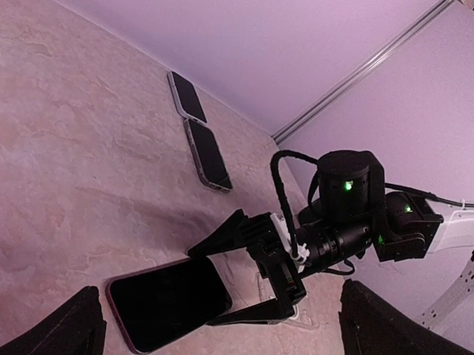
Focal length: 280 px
Tell me the sideways distance I'd have to cover to line up with the phone @ (x=161, y=304).
Answer:
left 54 millimetres
How deep is the phone @ (x=161, y=304) relative to the fingertips, in the gripper's pointing direction?
Answer:
95 millimetres
